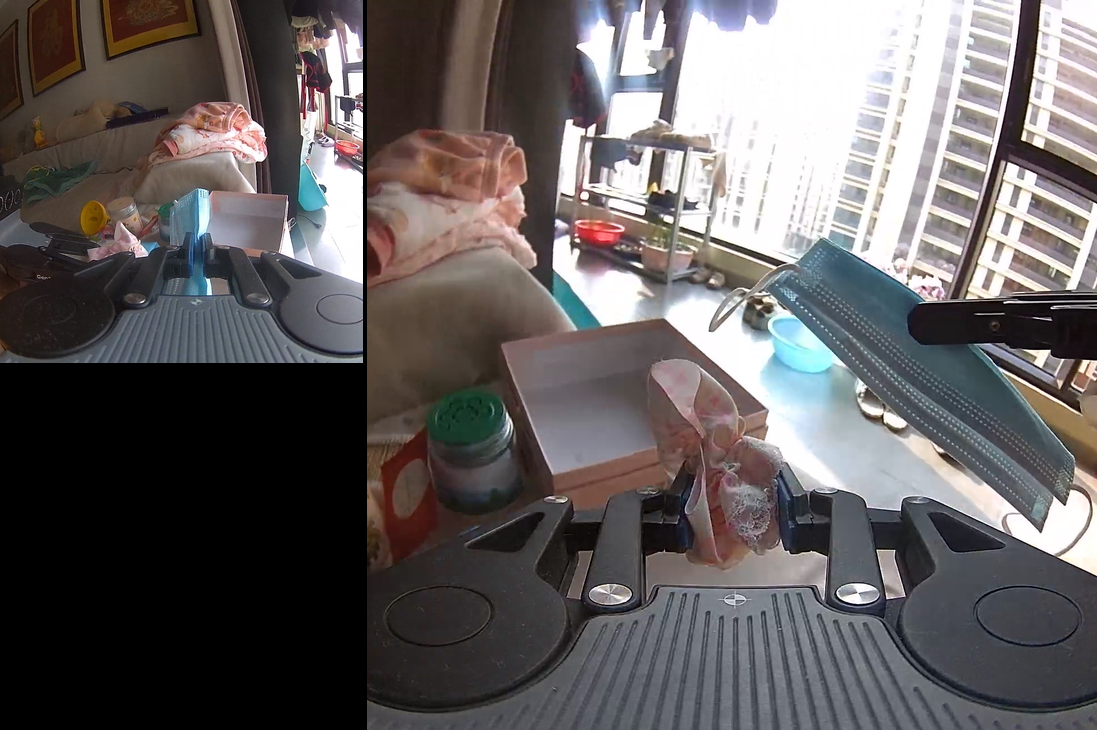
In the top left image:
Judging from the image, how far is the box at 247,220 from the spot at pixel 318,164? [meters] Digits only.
1.988
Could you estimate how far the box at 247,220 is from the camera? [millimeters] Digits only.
486
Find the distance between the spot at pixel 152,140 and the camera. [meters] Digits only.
1.198
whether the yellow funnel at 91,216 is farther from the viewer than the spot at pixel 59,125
No
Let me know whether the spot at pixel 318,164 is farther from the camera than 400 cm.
No
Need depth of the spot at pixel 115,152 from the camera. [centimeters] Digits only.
127.4
